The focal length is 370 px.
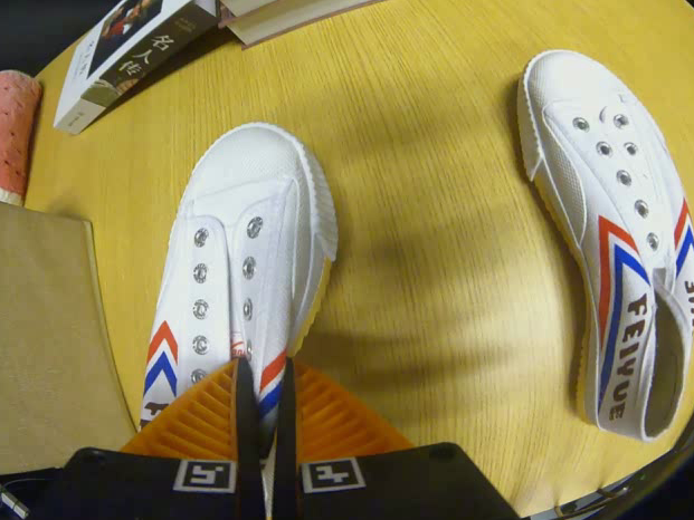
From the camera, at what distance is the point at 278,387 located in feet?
0.409

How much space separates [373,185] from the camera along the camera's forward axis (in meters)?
0.238

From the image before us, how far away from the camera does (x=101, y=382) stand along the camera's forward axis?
0.263 metres

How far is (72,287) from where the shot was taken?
0.268m

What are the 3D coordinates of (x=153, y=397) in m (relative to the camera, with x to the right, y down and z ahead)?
(-0.086, 0.079, 0.145)

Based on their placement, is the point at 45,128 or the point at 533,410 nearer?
the point at 533,410

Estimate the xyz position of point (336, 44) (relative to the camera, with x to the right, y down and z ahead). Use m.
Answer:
(0.001, -0.205, 0.258)

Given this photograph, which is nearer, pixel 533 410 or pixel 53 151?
pixel 533 410

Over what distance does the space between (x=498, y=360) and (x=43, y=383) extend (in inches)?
12.77

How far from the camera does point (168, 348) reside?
0.495ft

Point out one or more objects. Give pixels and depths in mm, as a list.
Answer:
- leaning book [131, 37]: 248 mm
- yellow wooden table [438, 82]: 228 mm
- white canvas shoe [243, 238]: 145 mm
- beige fabric storage box [13, 328]: 192 mm

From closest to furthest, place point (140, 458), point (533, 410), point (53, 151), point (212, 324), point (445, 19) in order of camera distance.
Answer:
point (140, 458) → point (212, 324) → point (533, 410) → point (445, 19) → point (53, 151)

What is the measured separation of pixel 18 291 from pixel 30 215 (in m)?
0.087

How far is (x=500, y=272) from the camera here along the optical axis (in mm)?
206

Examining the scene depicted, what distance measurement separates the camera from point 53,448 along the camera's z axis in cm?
17.8

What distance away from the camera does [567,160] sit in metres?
0.156

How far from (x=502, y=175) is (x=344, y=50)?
17.2 cm

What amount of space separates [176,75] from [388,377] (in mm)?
382
